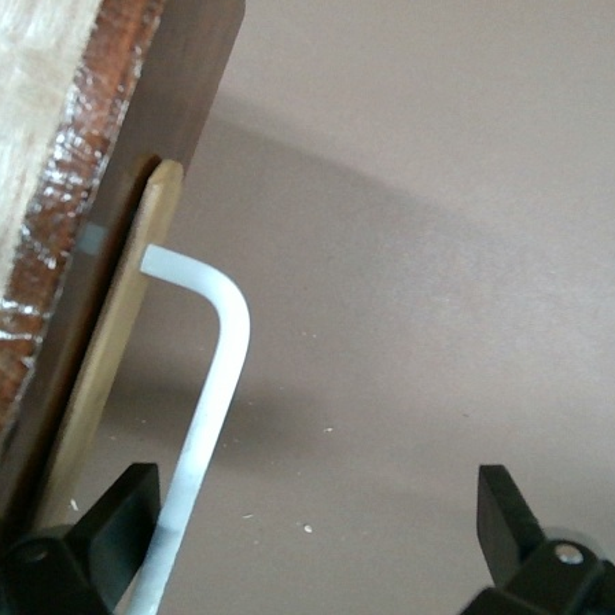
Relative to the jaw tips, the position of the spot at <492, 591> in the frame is lower.
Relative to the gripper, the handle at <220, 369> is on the left.
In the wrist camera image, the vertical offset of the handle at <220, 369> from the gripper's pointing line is 4.7cm up.
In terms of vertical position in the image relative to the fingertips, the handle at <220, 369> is further up.
